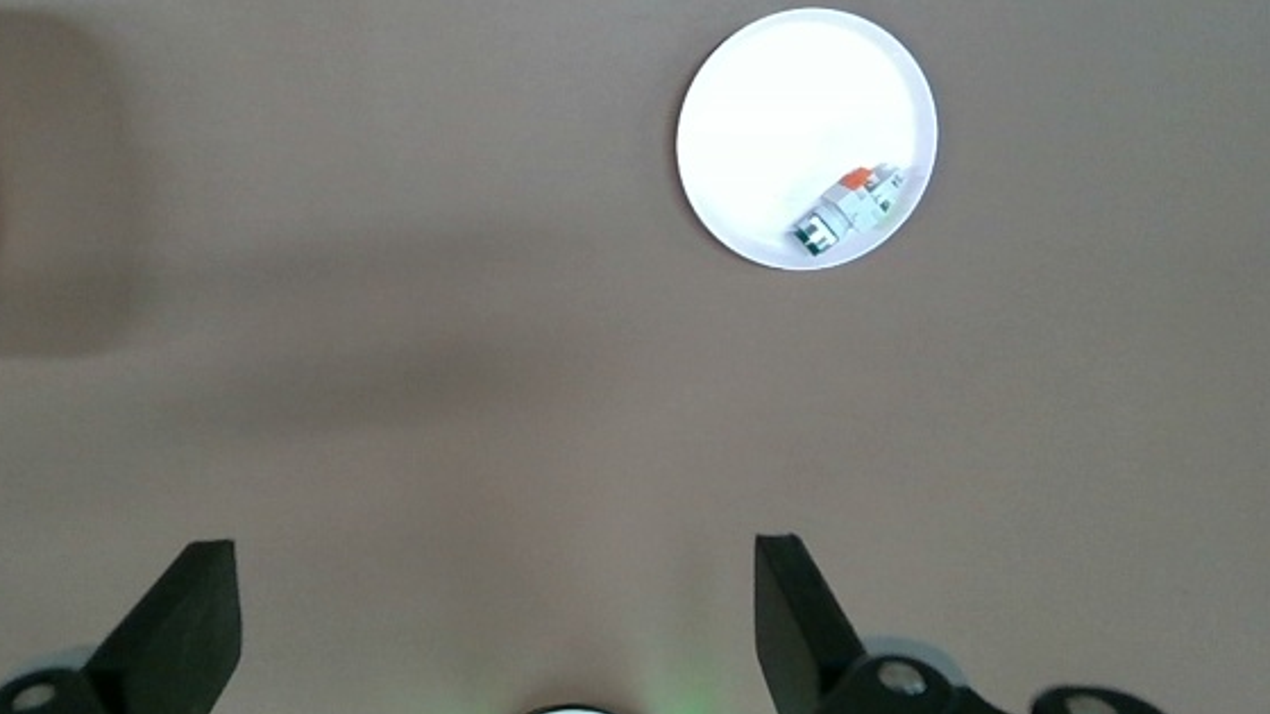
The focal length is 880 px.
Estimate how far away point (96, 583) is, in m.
0.69
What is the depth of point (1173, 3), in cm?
61.8
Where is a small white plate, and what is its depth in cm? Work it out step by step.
Location: (808, 96)
Endpoints: (807, 10), (807, 268)
Span in pixels = 268 - 10 = 258 px
True span ≈ 18.2 cm
Depth = focal length · true span / span in pixels = 880 · 18.2 / 258 = 62.1 cm
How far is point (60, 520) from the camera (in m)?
0.68
